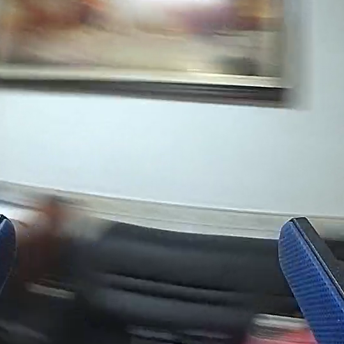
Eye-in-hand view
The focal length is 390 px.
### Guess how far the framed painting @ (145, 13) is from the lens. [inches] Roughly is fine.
approx. 81 in

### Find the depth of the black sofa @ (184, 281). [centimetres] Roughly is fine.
approx. 182 cm

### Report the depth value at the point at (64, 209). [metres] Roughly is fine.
approx. 2.06 m

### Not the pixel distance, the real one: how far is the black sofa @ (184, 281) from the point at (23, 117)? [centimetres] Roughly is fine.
approx. 131 cm

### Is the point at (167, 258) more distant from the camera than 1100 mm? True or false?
true

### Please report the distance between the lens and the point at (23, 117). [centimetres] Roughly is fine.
approx. 220 cm

